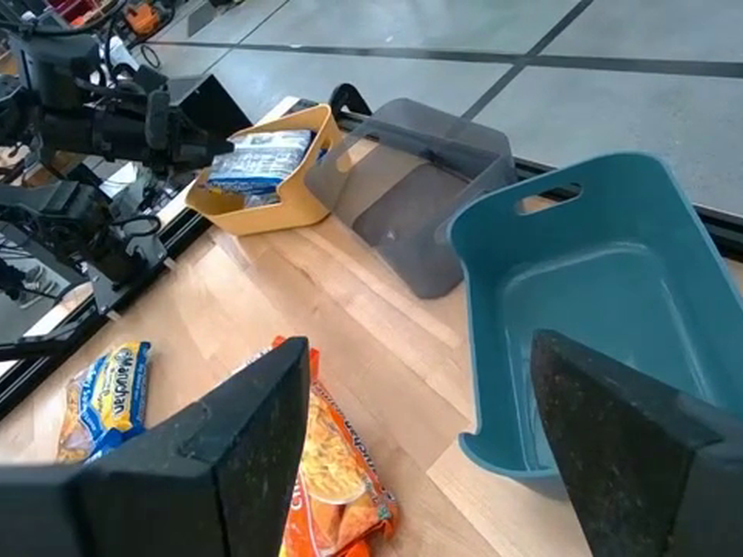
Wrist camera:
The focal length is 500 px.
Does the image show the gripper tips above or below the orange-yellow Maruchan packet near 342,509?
above
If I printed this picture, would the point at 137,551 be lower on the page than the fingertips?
yes
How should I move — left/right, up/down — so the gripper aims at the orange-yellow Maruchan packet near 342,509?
26 mm to the left and 195 mm down
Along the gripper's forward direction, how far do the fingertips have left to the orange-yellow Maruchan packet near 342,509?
153 mm
